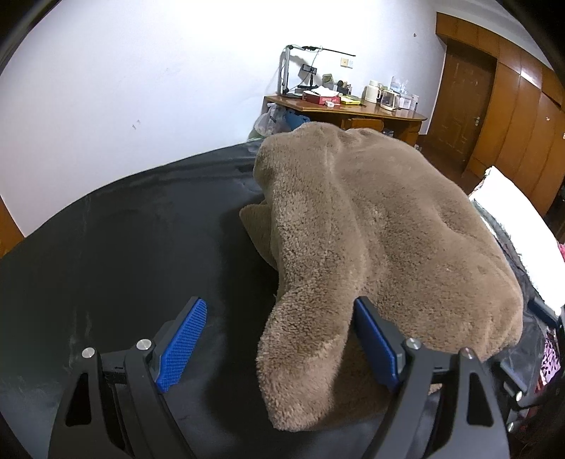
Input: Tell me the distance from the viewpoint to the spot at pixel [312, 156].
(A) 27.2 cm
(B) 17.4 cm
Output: (B) 17.4 cm
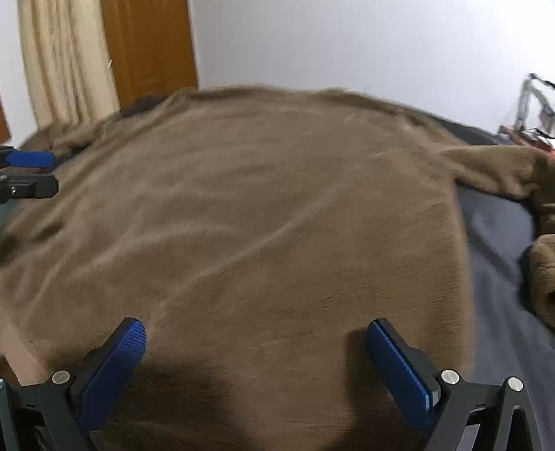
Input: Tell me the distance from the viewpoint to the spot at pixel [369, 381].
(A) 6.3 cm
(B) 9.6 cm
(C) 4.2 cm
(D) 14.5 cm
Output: (B) 9.6 cm
